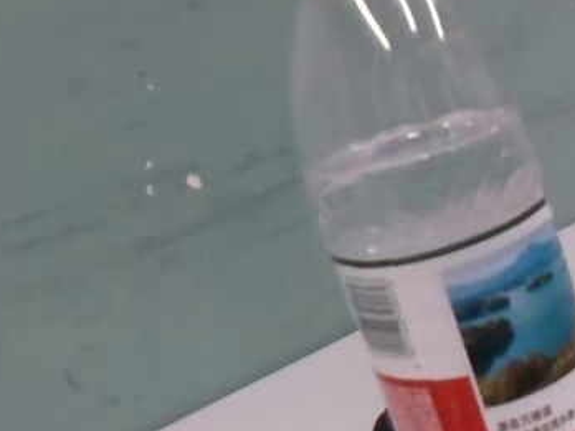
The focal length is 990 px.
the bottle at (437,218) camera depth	265 mm
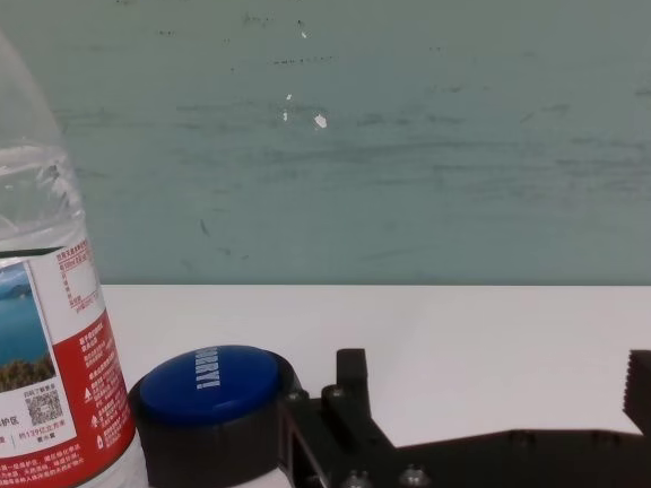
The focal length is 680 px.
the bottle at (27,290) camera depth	223 mm
